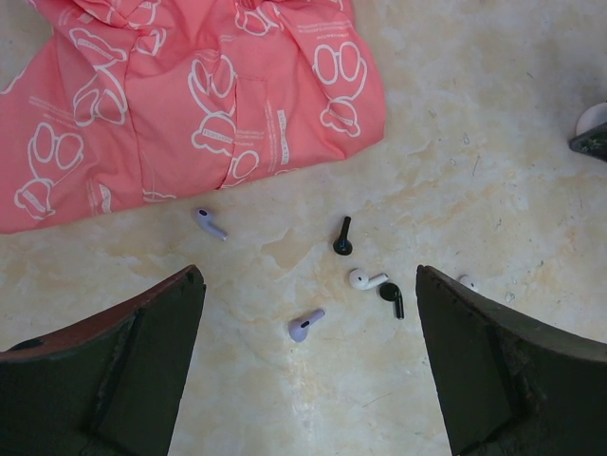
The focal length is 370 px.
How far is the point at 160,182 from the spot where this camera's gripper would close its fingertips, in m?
0.153

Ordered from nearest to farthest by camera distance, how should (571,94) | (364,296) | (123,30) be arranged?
(123,30)
(364,296)
(571,94)

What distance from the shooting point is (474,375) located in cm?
9.6

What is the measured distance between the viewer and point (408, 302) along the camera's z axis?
316 millimetres

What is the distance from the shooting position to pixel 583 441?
0.062 m

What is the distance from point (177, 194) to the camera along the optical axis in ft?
0.875

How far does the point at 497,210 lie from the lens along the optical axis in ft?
1.084

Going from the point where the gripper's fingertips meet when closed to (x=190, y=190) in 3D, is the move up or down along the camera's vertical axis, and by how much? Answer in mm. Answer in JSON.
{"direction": "up", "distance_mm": 46}

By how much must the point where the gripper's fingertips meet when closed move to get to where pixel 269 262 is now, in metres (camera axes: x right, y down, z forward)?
(-0.033, 0.009, 0.156)

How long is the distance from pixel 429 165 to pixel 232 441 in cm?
28.2

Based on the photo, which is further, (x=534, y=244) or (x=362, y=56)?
(x=534, y=244)

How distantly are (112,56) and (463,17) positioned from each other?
302mm

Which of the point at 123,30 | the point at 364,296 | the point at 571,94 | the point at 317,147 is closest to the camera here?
the point at 123,30

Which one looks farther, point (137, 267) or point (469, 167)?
point (469, 167)

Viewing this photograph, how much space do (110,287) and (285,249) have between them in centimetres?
14.1

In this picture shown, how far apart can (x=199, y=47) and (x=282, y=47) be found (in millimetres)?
56

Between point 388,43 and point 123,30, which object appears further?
point 388,43

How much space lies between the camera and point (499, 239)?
32.9 centimetres

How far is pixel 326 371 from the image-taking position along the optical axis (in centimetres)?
30.5

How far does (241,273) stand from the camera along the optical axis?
303 millimetres

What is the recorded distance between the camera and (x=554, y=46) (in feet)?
1.142

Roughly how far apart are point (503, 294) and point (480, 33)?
0.240 m

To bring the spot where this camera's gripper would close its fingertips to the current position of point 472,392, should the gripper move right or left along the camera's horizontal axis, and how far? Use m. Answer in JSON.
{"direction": "right", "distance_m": 0.042}

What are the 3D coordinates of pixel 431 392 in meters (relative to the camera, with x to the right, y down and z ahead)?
(0.104, 0.139, 0.313)

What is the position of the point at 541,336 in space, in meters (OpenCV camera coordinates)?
(0.050, 0.023, 0.079)

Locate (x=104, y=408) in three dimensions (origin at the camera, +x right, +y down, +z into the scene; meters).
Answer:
(-0.044, 0.039, 0.079)

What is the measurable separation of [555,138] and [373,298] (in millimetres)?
228
